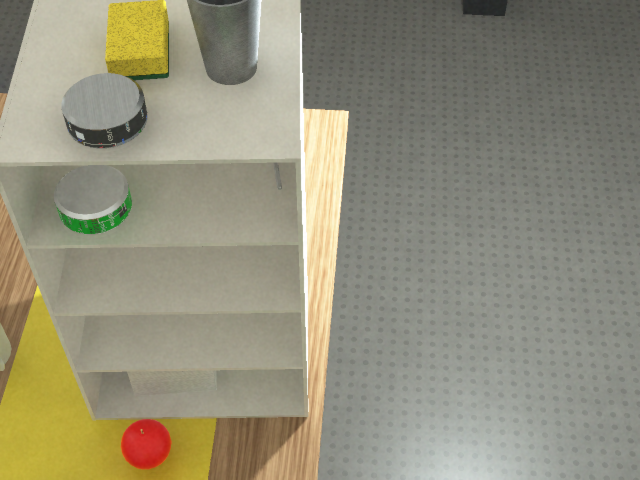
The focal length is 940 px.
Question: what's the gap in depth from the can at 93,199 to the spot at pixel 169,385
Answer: roughly 0.330 m

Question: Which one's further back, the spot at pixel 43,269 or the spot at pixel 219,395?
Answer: the spot at pixel 219,395

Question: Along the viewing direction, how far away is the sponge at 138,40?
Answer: roughly 1.036 m

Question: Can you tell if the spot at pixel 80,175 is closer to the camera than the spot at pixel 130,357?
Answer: yep

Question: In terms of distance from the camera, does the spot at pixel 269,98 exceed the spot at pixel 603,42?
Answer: nope

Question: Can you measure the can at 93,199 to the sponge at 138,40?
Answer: roughly 0.186 m

